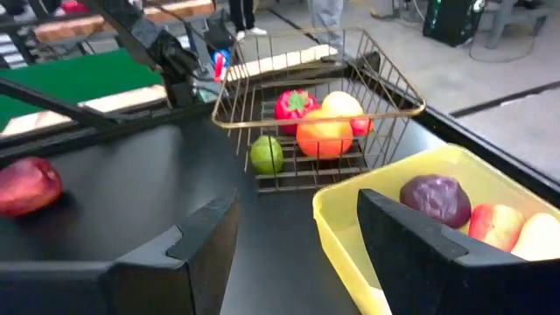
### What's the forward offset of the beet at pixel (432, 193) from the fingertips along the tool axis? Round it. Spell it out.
Sixteen centimetres.

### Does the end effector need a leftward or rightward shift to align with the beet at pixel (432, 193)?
Right.

